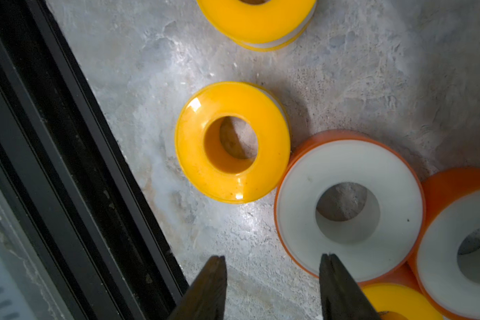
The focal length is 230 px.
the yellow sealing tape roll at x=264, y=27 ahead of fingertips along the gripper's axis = 5.0 cm
